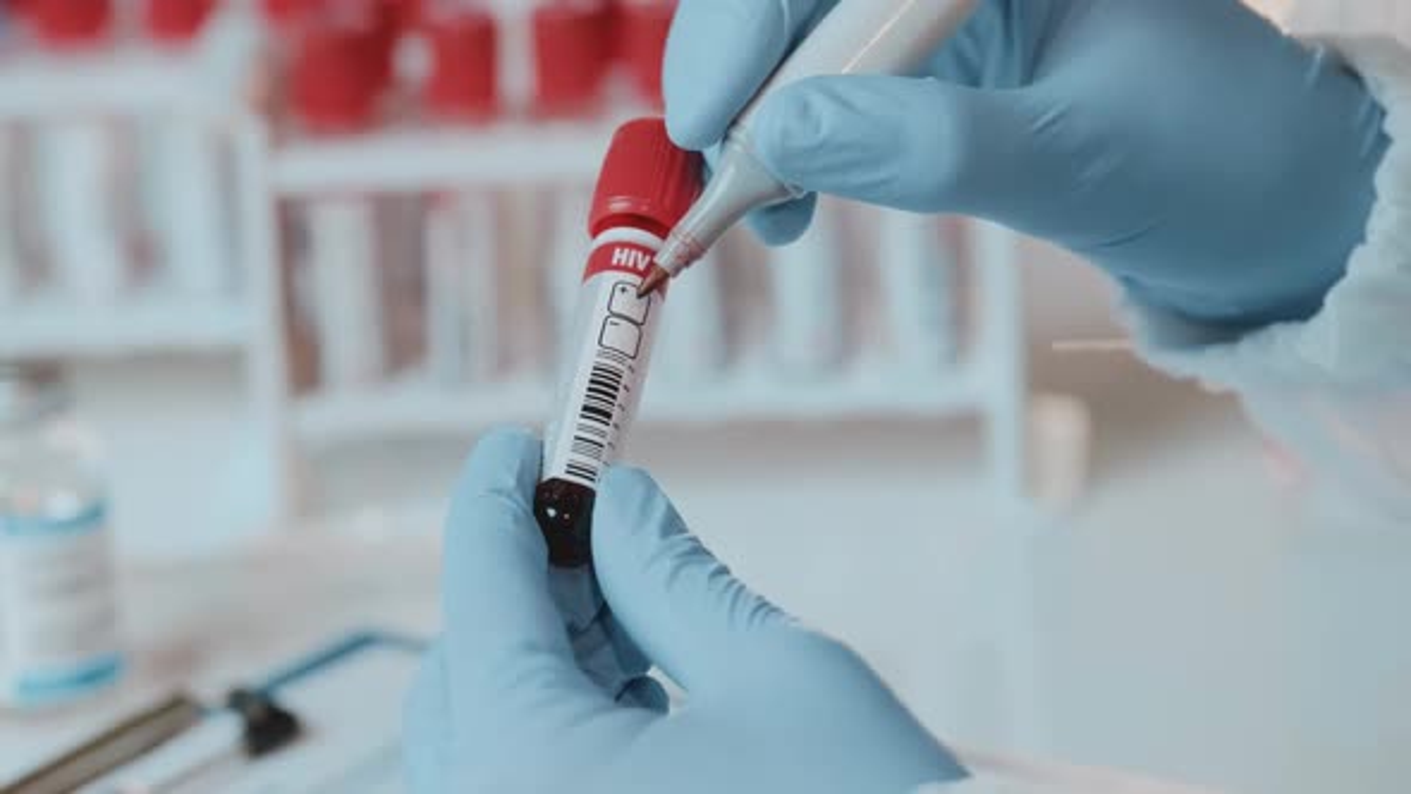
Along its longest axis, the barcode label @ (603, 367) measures 4.3 centimetres.
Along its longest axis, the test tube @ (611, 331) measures 8.0 centimetres.
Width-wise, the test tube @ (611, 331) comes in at 1.4 centimetres.
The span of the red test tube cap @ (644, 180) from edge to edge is 1.7 centimetres.
